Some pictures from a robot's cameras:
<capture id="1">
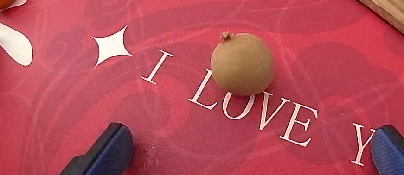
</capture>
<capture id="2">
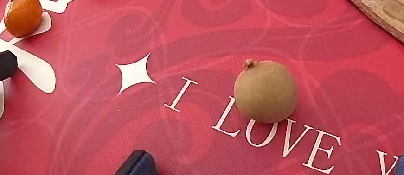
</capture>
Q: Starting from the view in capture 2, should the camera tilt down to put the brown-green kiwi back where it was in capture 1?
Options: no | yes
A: yes
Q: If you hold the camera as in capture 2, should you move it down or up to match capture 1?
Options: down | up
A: down
